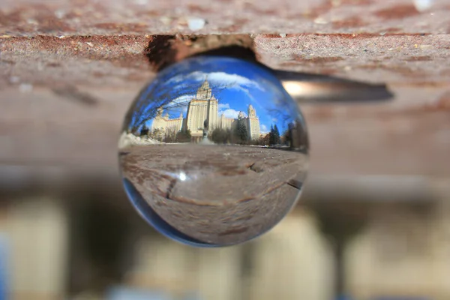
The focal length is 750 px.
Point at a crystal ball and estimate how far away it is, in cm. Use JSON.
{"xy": [213, 151], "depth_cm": 22.8}
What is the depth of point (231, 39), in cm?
25.3
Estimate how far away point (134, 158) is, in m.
0.24
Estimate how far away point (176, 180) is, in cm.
23.1
